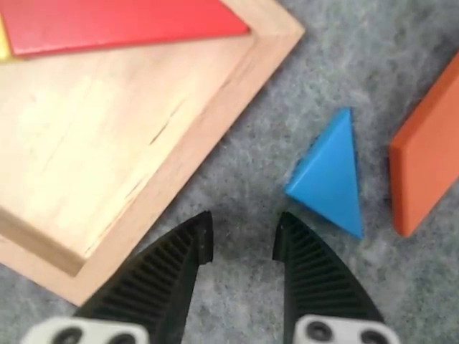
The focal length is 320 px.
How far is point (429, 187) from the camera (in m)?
0.112
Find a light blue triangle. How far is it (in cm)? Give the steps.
Pixel: (329, 176)
Endpoints: (289, 178), (356, 172)
Apparent size = √((356 − 289)² + (178 − 172)²) = 67 px
Actual size ≈ 2.2 cm
Distance = focal length × actual size ÷ apparent size = 320 × 2.2 ÷ 67 = 10.5 cm
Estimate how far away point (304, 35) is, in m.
0.104
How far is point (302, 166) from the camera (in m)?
0.110
